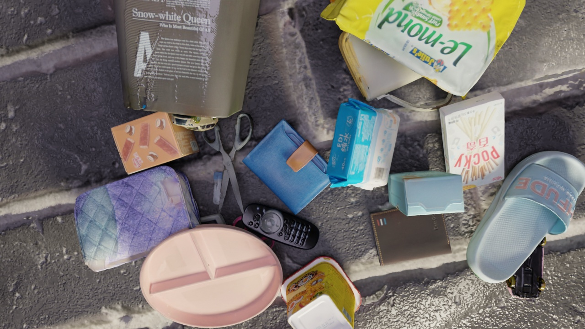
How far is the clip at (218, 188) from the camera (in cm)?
72.2
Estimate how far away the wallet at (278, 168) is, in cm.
69.9
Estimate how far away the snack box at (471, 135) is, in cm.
63.9
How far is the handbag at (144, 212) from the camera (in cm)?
70.2
